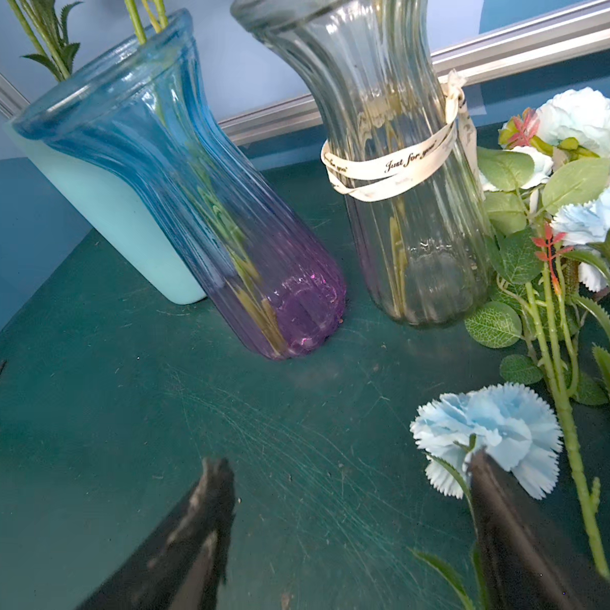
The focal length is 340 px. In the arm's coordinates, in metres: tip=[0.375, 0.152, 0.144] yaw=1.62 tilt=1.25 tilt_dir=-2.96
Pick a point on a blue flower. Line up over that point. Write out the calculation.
Blue flower: pixel (504, 414)
Going straight down, the gripper lands at: (433, 562)
Gap right in the picture: about 0.052 m
Gap up in the picture: about 0.047 m
Picture right, in the arm's axes = (cos(yaw), sin(yaw)) = (cos(1.62), sin(1.62)) = (-0.049, 0.999)
Picture up, in the arm's axes = (-sin(yaw), cos(yaw)) = (-0.999, -0.049)
Move = gap right * picture right + gap up * picture up = 0.052 * (-0.049, 0.999) + 0.047 * (-0.999, -0.049) = (-0.050, 0.050) m
Goal = tip + move = (0.375, 0.152) + (-0.050, 0.050) = (0.325, 0.202) m
Distance to move = sqrt((-0.050)^2 + 0.050^2) = 0.071 m
Lined up to begin with (within 0.02 m)? 0.071 >= 0.02, so no
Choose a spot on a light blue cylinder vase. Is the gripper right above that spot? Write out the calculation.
Light blue cylinder vase: pixel (107, 202)
Going straight down, the gripper lands at: (433, 562)
Gap right in the picture: about -0.231 m
Gap up in the picture: about 0.241 m
Picture right, in the arm's axes = (cos(yaw), sin(yaw)) = (cos(1.62), sin(1.62)) = (-0.049, 0.999)
Picture up, in the arm's axes = (-sin(yaw), cos(yaw)) = (-0.999, -0.049)
Move = gap right * picture right + gap up * picture up = -0.231 * (-0.049, 0.999) + 0.241 * (-0.999, -0.049) = (-0.229, -0.243) m
Goal = tip + move = (0.375, 0.152) + (-0.229, -0.243) = (0.146, -0.091) m
Distance to move = sqrt((-0.229)^2 + (-0.243)^2) = 0.334 m
Lined up (within 0.02 m)? 0.334 >= 0.02, so no
